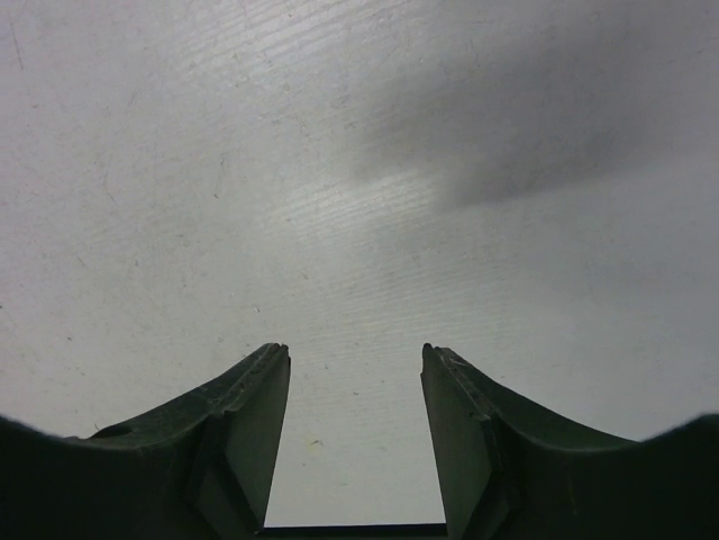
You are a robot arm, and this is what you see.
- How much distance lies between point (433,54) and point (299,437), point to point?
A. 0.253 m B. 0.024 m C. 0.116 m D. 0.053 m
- A
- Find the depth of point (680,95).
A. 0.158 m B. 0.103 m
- A
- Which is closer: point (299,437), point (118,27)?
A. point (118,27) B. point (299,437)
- A
